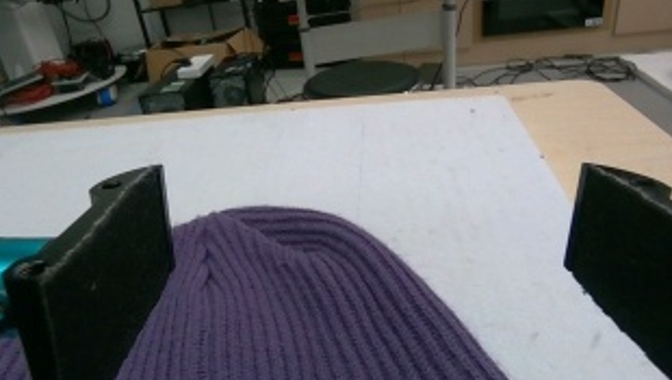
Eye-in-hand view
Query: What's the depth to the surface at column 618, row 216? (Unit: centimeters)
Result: 8.8
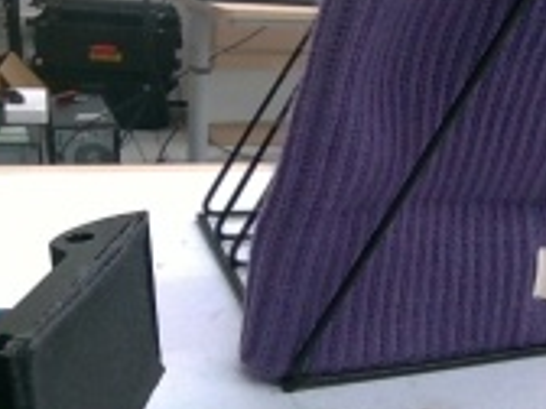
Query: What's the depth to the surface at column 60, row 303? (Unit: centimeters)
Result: 7.8
